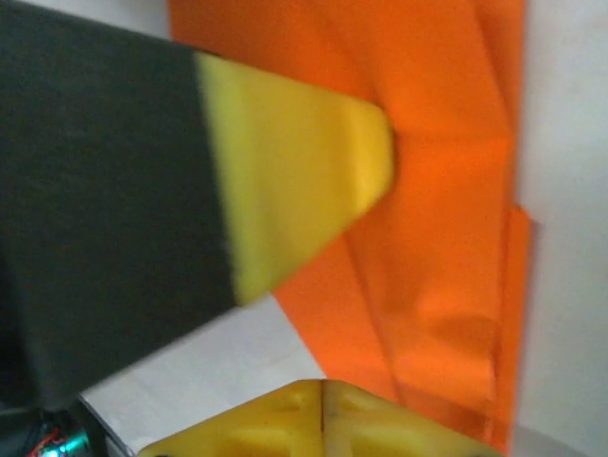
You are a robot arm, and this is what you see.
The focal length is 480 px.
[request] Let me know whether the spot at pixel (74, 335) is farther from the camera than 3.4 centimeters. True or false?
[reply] true
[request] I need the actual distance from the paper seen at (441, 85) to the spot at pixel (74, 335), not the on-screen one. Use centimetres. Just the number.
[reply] 6.8
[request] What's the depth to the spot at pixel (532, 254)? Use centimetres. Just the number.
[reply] 7.7
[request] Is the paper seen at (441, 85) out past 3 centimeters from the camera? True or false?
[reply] true
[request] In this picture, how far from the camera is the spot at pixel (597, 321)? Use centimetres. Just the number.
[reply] 7.2
